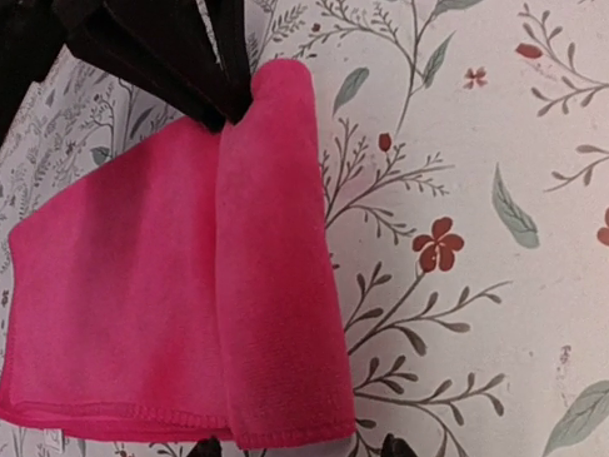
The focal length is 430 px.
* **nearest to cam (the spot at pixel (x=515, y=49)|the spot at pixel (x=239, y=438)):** spot at pixel (x=239, y=438)
